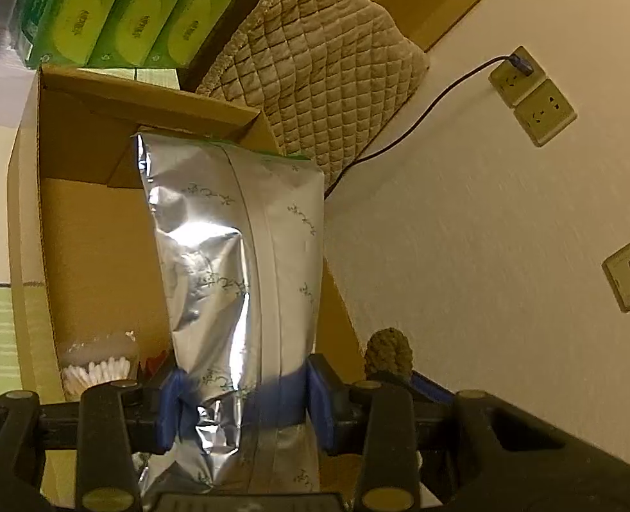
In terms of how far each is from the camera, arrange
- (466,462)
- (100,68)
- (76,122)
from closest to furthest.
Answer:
(466,462)
(76,122)
(100,68)

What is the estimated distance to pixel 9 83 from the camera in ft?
1.342

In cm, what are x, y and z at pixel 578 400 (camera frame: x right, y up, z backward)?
(41.2, -21.8, -63.3)

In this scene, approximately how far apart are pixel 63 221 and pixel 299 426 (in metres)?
0.335

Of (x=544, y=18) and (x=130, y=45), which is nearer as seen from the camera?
(x=130, y=45)

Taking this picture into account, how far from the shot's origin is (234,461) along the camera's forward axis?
128mm

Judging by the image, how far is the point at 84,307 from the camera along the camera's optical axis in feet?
1.172

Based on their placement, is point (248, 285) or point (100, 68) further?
point (100, 68)

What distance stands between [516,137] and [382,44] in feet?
0.908

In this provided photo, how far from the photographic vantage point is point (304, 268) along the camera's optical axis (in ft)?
0.486

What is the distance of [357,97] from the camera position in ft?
2.759

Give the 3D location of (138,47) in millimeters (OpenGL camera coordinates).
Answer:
(-212, 259, -524)

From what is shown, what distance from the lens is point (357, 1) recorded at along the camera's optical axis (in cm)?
68.6

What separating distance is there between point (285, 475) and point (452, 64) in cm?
86.8

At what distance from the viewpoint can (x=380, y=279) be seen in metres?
0.940

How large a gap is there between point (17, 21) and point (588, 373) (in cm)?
89.9

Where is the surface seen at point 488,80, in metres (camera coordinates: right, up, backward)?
(0.321, 0.310, -0.785)

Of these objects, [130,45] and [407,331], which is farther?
[407,331]

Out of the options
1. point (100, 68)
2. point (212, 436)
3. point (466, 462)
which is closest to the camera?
point (466, 462)

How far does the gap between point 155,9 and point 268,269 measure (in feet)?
1.582

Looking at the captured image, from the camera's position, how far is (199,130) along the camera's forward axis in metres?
0.414

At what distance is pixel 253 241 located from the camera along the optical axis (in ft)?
0.458

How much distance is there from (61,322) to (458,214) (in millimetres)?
679
